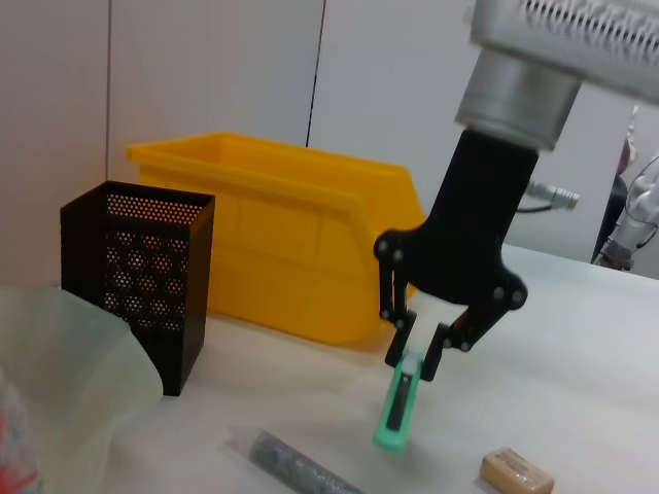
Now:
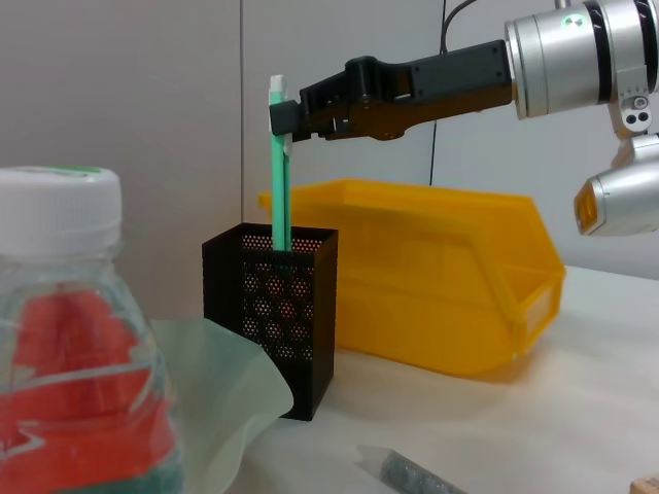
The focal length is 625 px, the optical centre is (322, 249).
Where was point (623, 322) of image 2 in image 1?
hidden
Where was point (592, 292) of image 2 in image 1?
hidden
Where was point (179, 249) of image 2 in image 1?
[31, 201]
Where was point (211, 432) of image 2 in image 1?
[68, 417]
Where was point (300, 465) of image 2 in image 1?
[166, 448]
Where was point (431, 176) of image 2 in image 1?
[308, 131]
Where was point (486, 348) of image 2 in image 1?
[357, 319]
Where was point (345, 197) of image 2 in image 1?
[221, 150]
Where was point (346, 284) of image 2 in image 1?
[220, 249]
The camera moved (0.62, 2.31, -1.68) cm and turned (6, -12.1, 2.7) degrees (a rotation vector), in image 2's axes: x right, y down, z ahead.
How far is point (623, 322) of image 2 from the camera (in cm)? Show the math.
In image 1: hidden, so can't triangulate
Depth by eye ≈ 59.7 cm
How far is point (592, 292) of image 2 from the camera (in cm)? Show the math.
In image 1: hidden, so can't triangulate
Depth by eye ≈ 68.9 cm
